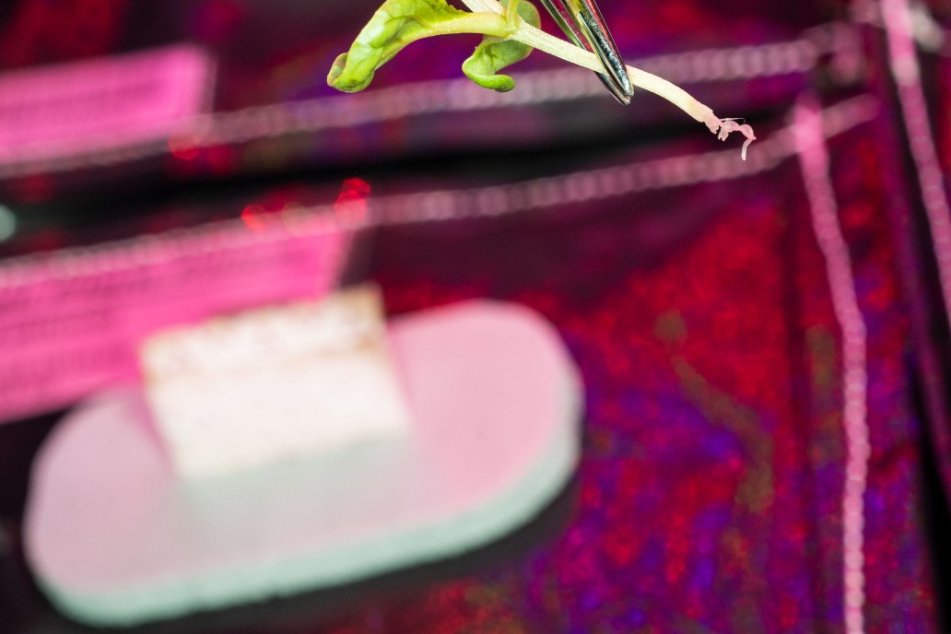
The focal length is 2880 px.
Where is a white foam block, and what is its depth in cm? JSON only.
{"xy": [273, 383], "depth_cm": 37.2}
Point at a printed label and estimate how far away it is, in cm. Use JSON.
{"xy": [111, 306], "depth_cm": 43.4}
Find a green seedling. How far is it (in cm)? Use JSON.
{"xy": [482, 12], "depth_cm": 28.1}
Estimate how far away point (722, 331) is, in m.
0.40
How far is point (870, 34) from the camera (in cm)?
42.6
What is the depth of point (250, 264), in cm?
43.5
